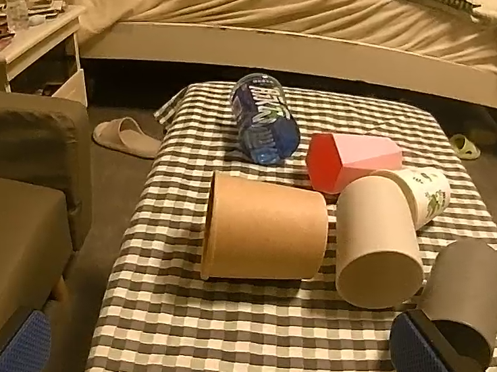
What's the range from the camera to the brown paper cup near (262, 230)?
Approximately 29.7 centimeters.
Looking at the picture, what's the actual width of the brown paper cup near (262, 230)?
Approximately 9.2 centimeters.
